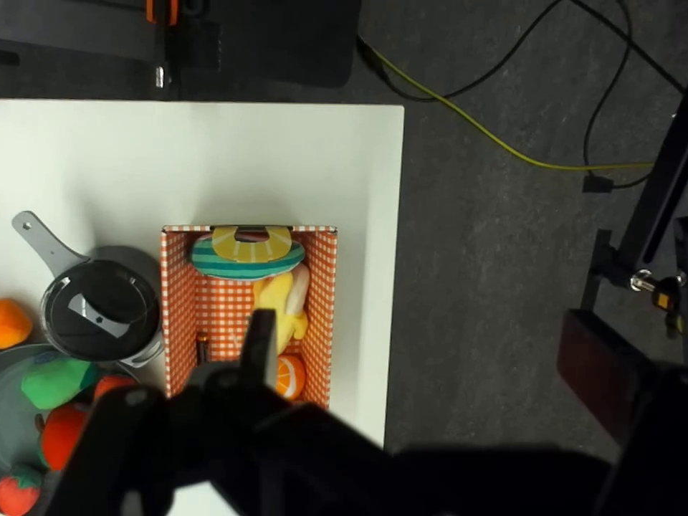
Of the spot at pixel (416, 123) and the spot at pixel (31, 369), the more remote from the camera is the spot at pixel (416, 123).
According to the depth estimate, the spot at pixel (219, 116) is 588mm from the camera.
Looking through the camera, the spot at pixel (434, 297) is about 1631mm away.
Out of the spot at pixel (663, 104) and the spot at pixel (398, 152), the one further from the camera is the spot at pixel (663, 104).
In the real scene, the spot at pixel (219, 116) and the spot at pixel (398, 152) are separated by 216mm, point to point.
